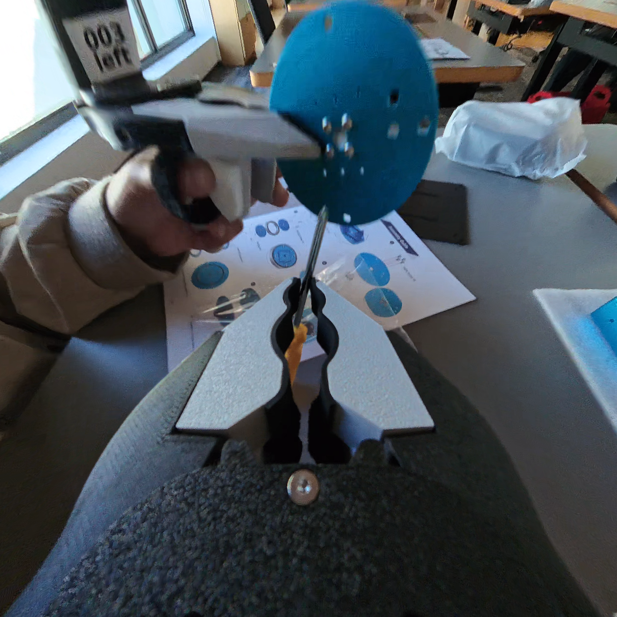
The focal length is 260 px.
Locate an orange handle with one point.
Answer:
(295, 347)

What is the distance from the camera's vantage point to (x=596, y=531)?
0.491ft

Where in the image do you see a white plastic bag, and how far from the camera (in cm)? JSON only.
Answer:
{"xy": [514, 136], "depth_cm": 34.6}

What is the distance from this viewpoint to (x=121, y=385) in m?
0.211

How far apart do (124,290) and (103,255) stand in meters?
0.045

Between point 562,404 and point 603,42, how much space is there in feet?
6.221

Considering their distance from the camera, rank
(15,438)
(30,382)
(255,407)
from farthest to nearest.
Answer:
(30,382)
(15,438)
(255,407)

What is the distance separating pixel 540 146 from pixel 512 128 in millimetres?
42

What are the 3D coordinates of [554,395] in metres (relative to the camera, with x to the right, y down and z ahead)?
(0.186, 0.066, 0.196)

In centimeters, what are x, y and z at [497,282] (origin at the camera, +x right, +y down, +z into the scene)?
(19.1, -2.6, 26.2)

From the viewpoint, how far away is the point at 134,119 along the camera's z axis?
12.6cm

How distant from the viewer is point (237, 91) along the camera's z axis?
0.529 ft

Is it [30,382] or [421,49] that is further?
[30,382]

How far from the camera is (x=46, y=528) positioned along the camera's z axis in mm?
159

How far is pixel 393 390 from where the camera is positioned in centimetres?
7.3

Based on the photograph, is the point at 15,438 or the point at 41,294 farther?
the point at 41,294

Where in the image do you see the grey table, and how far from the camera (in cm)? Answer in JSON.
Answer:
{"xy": [517, 367], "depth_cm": 20.9}

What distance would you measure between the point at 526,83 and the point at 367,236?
4.002 meters

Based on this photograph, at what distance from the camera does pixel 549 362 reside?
21.1 centimetres

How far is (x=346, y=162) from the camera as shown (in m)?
0.119
